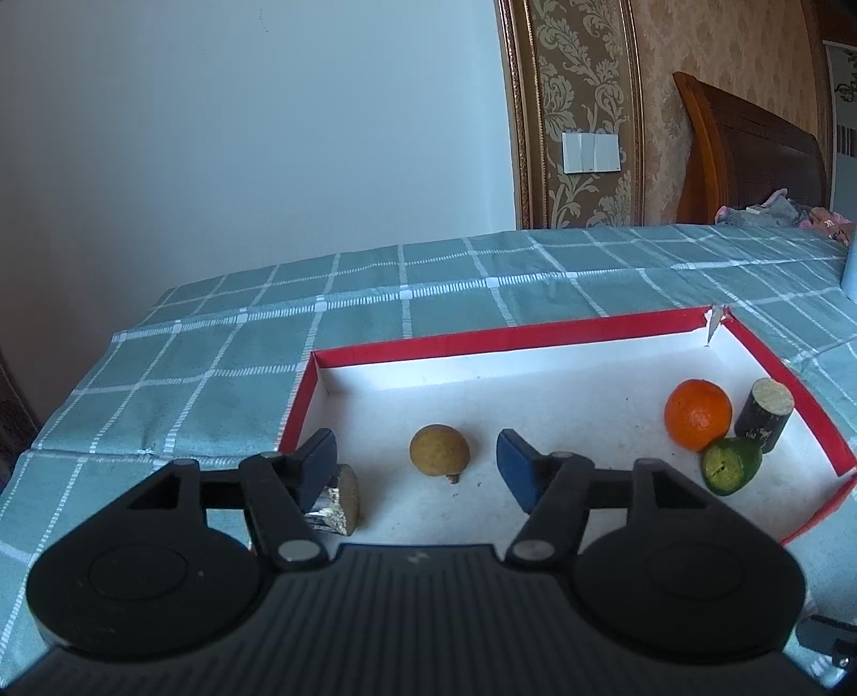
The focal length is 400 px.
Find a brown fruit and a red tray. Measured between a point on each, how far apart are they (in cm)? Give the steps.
Brown fruit: pixel (440, 448), depth ≈ 19.2 cm
Red tray: pixel (509, 338), depth ≈ 26.5 cm
Gap across the image ≈ 7.5 cm
Depth gap = 26.5 - 19.2 = 7.3 cm
Distance = √(gap across the image² + depth gap²) = √(7.5² + 7.3²) = 10.5 cm
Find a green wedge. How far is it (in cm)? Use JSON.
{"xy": [731, 471], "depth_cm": 15.0}
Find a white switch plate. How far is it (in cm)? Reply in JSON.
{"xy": [591, 153], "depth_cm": 74.9}
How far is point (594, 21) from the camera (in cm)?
61.1
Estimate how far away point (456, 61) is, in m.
0.652
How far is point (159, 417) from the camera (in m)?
0.272
